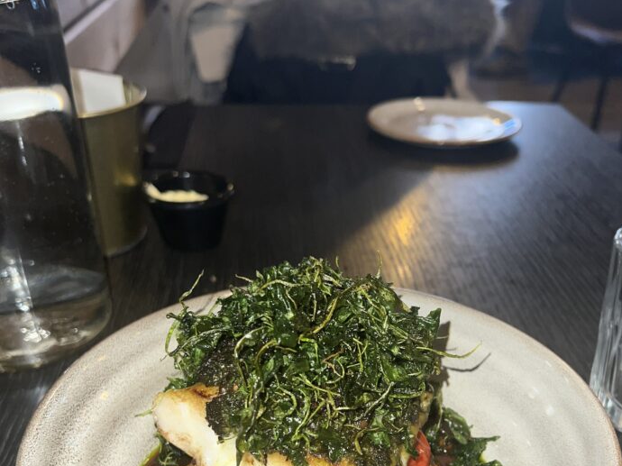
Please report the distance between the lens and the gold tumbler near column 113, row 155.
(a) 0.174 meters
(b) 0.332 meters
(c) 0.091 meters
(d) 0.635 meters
d

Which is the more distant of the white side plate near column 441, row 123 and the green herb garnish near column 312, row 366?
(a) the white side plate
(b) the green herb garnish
a

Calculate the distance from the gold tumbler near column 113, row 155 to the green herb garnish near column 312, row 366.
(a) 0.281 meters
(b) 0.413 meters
a

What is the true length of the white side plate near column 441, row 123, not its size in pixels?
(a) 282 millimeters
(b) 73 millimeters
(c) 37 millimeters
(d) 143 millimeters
d

